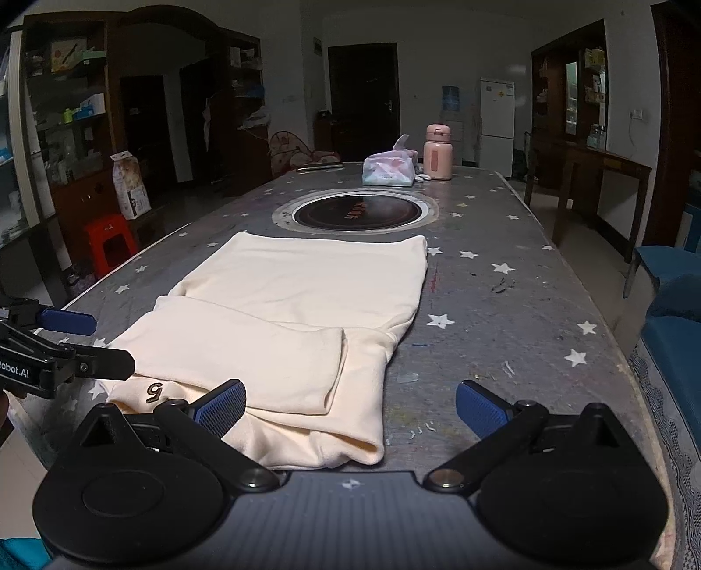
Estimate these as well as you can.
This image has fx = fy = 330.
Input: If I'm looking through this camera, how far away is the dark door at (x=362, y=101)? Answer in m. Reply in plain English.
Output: 4.16 meters or so.
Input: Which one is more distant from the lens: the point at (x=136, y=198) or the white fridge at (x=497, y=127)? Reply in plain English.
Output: Looks like the white fridge at (x=497, y=127).
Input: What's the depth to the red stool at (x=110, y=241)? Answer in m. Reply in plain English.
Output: 1.61 meters, roughly.
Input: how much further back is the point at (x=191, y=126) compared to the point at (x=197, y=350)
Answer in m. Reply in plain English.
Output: Depth difference is 3.64 meters.
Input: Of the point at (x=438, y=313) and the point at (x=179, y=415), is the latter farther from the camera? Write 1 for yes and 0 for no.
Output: 0
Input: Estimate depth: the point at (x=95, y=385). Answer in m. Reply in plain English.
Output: Estimated at 0.22 meters.
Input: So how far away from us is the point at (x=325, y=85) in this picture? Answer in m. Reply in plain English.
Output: I'd say 4.08 meters.
